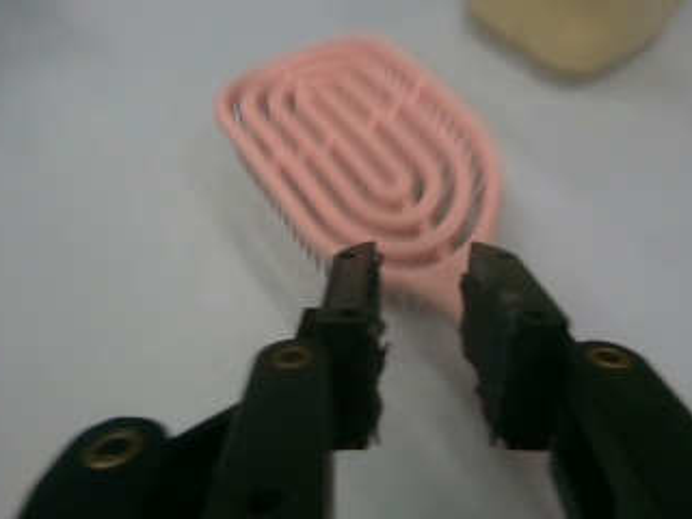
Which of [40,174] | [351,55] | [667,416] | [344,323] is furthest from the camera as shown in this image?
[40,174]

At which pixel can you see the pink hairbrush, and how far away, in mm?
(373, 171), 155 mm

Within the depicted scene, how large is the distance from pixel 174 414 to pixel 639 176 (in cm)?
19.5

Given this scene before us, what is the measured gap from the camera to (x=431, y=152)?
0.520 feet

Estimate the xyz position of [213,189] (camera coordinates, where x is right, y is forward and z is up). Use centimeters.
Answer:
(-5.3, 19.4, 2.8)

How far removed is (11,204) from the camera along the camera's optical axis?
19.6 cm

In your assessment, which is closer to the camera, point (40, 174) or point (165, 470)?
point (165, 470)

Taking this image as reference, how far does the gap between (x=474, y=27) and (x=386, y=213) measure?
14.6 centimetres

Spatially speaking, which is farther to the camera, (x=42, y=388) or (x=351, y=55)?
(x=351, y=55)

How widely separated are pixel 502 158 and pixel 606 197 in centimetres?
4.4

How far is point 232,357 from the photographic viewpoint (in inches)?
6.20

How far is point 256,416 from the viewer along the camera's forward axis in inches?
2.42

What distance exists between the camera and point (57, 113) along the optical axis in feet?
0.73

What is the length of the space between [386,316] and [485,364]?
77 millimetres

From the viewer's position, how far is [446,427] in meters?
0.14

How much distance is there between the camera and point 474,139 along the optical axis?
157 mm

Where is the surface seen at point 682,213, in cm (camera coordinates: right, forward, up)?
(13.1, 17.4, 1.8)

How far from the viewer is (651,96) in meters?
0.21
